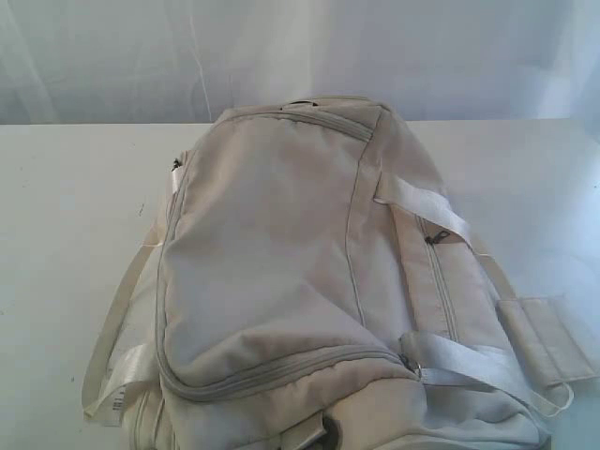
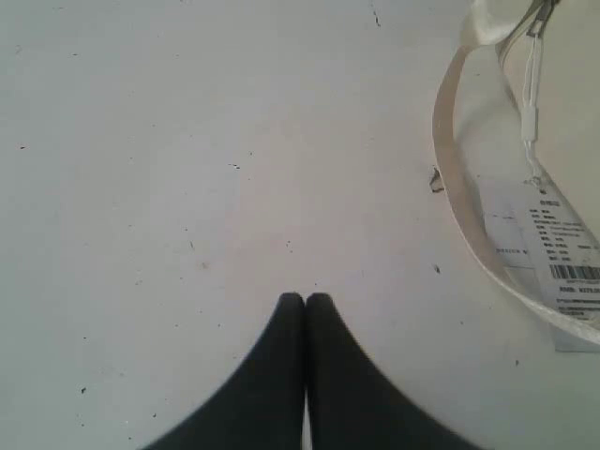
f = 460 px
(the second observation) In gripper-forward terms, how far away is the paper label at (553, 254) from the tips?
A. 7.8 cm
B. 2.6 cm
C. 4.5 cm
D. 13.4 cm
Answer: D. 13.4 cm
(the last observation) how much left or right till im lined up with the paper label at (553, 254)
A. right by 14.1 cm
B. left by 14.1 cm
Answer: A. right by 14.1 cm
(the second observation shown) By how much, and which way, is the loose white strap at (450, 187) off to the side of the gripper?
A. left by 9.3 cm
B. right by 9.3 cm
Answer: B. right by 9.3 cm
